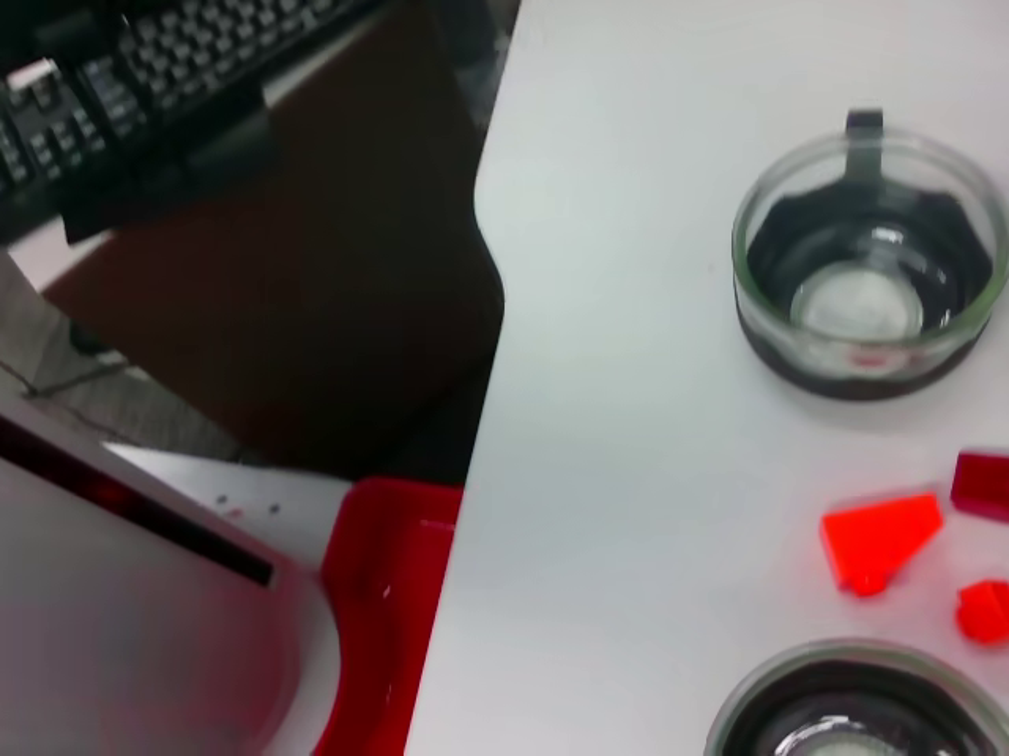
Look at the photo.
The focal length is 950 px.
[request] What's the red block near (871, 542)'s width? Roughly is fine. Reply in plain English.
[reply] Just about 0.02 m.
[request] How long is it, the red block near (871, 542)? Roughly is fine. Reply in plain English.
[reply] I make the red block near (871, 542) about 0.03 m.
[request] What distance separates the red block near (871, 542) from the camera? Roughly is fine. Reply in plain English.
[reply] Its depth is about 0.27 m.
